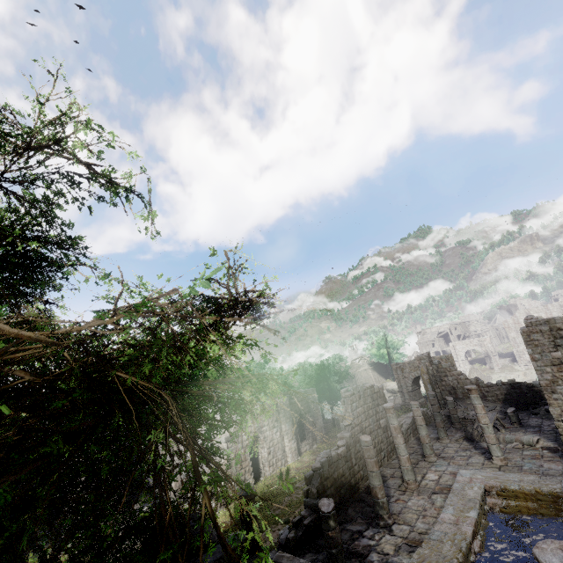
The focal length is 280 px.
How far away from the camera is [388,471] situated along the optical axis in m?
16.6

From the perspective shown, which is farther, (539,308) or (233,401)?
(539,308)

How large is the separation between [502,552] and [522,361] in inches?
2244

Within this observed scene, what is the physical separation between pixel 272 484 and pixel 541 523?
18039mm

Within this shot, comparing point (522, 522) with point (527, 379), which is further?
point (527, 379)

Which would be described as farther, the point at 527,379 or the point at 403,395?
the point at 527,379

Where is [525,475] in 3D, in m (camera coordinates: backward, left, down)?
(-12.78, -11.08, 8.81)

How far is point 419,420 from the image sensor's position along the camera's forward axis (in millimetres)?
17578

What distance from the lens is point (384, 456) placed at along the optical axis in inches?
711

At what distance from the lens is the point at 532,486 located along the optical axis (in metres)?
11.8

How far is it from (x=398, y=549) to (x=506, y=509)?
5231mm

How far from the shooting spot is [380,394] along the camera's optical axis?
20.2 m

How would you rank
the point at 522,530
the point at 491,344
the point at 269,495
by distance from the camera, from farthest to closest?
the point at 491,344 > the point at 269,495 > the point at 522,530

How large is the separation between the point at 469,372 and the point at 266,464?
3810cm

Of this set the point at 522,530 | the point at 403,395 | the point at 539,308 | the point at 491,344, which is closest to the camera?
the point at 522,530

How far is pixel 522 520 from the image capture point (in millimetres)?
10953

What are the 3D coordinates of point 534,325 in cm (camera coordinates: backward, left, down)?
(-1644, -1477, 259)

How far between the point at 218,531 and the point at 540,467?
19.8 metres

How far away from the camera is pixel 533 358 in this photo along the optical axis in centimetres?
1612

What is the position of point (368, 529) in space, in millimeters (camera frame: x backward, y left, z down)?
(-11930, -3672, 10494)

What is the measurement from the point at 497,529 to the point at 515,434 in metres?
10.6

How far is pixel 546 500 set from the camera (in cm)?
1142

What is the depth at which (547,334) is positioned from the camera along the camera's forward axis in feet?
51.8
